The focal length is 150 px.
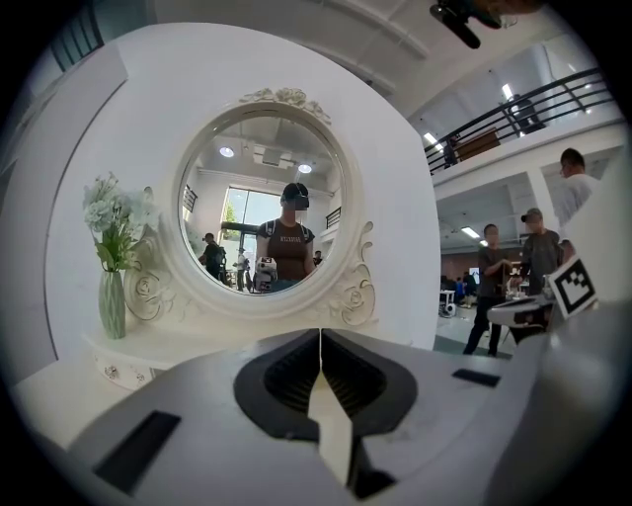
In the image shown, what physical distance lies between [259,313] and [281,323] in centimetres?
6.0

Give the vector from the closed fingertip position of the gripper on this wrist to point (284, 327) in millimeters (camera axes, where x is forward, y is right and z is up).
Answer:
(213, -84, -119)

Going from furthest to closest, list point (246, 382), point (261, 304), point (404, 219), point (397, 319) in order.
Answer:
point (404, 219) > point (397, 319) > point (261, 304) > point (246, 382)

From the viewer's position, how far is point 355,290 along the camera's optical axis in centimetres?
38.2

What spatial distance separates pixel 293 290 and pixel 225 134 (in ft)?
1.56

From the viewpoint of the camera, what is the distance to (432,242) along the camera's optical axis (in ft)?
2.09

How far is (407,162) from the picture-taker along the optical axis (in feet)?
2.00

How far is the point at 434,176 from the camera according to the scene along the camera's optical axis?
2193 mm

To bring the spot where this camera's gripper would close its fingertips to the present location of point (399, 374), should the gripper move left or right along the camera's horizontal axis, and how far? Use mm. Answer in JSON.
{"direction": "right", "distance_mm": 27}

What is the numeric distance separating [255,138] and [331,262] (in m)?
0.42

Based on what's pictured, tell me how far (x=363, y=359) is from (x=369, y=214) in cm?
44.8

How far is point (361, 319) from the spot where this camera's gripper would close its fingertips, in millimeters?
334

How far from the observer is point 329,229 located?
40.6 centimetres

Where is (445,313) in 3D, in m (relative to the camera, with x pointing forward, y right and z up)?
(3.483, 3.880, -1.810)

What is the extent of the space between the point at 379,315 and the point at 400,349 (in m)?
0.41

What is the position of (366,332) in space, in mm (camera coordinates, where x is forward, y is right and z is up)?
(394, 145, -230)

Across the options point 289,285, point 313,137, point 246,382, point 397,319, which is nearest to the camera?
point 246,382

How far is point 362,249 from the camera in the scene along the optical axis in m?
0.41

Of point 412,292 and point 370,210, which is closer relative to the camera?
point 370,210

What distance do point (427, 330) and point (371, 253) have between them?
1.772 feet

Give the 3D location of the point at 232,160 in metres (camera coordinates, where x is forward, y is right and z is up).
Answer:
(0.329, -0.227, 0.251)

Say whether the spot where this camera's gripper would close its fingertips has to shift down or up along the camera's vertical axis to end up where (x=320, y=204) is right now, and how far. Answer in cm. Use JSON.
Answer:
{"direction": "up", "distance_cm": 19.5}

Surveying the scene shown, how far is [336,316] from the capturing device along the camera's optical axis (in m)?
0.37

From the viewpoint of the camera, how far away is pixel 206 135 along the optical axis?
0.28 m

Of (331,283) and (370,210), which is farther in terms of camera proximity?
(370,210)

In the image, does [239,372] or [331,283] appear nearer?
[239,372]

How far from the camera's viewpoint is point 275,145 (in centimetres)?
37.9
